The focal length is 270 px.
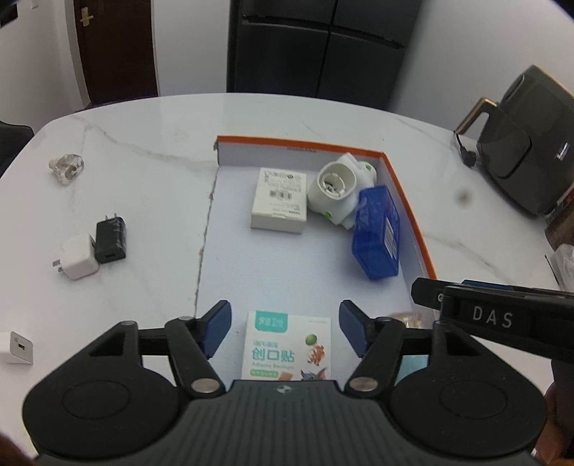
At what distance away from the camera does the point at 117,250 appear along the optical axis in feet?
0.768

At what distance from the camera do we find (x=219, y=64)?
982 millimetres

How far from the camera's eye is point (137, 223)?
0.897 feet

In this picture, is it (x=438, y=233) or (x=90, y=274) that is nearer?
(x=90, y=274)

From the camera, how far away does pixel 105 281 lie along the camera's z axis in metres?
0.228

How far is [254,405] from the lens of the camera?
0.171ft

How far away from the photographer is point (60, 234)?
24.6 cm

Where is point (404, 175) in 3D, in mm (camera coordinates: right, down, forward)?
(190, -115, 396)

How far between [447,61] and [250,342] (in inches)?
48.49

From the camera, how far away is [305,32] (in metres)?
0.896

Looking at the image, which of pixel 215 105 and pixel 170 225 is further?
pixel 215 105

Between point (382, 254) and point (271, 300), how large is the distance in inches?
4.35

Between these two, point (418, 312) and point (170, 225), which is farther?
point (170, 225)

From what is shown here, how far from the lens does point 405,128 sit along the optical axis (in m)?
0.501

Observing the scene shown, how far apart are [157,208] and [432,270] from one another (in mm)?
308

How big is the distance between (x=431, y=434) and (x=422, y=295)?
12.9 cm

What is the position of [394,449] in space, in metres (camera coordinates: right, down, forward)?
(0.020, 0.039, 0.037)

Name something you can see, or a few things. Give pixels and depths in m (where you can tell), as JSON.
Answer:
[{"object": "bandage box", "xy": [287, 347], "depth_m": 0.192}, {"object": "white lamp-socket adapter", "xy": [337, 190], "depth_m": 0.293}, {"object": "orange-rimmed shallow box", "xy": [401, 201], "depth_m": 0.293}, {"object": "white charger", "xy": [77, 260], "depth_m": 0.208}, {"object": "clear glass knob", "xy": [68, 166]}, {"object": "air fryer", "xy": [527, 139]}]
